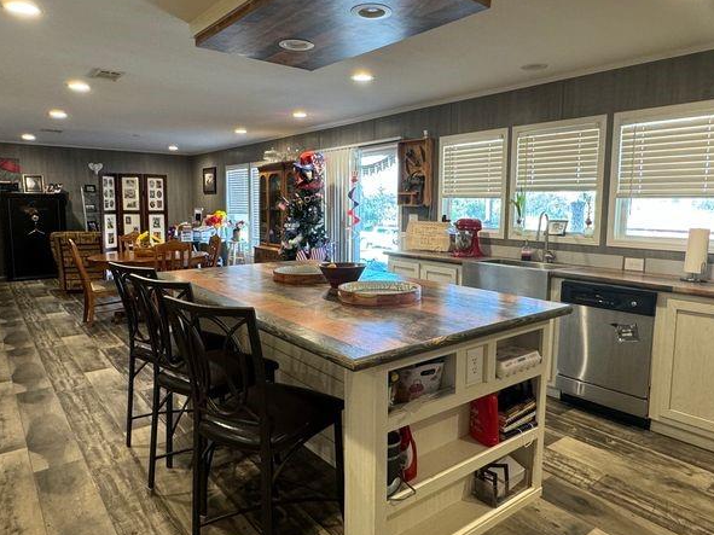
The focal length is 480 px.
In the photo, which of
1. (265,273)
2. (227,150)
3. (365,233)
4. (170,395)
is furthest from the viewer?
(227,150)

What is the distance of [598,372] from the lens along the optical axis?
2995 millimetres

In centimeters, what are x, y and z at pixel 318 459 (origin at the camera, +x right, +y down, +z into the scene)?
(-19, 100, 254)

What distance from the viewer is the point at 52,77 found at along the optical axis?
13.1 ft

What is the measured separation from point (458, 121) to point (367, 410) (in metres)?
3.55

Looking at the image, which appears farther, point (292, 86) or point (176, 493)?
point (292, 86)

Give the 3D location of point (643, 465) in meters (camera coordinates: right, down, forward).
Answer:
(1.51, 1.03, 2.46)

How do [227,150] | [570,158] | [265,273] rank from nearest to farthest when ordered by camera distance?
[265,273] → [570,158] → [227,150]

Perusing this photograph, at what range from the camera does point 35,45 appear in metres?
3.15

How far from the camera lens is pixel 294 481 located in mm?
2367

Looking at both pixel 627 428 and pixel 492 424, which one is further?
pixel 627 428

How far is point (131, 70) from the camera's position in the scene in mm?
3721

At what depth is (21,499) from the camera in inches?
89.0

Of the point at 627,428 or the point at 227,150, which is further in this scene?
the point at 227,150

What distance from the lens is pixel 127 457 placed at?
8.54 ft

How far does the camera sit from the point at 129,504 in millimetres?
2213

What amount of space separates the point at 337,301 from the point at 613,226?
2.34 m

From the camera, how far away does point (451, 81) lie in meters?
3.89

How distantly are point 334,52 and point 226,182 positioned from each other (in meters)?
6.85

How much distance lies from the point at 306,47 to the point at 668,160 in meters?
2.44

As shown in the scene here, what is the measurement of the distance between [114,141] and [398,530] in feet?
27.4

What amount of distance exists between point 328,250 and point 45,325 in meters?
3.14

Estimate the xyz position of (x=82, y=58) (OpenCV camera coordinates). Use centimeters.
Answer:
(-189, -146, 343)
